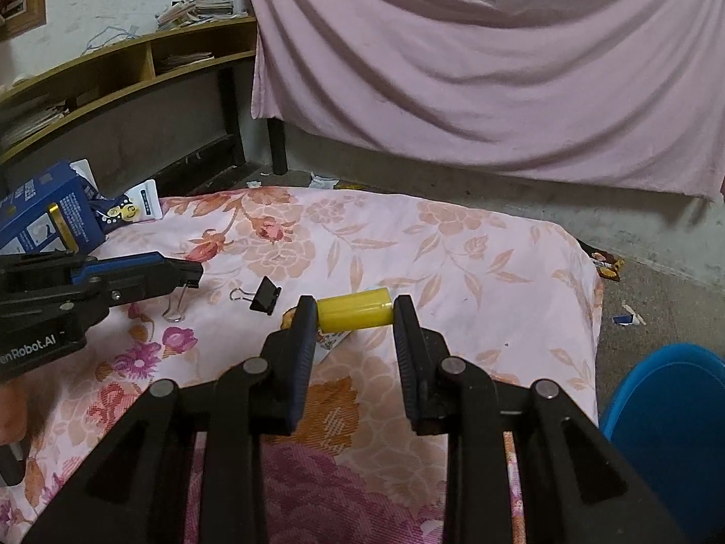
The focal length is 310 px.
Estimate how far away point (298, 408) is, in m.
0.071
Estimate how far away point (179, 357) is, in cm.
15.0
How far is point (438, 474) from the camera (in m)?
0.103
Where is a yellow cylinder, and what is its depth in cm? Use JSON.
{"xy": [354, 310], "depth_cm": 11.8}
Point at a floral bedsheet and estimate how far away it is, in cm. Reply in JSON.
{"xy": [459, 251], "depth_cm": 22.6}
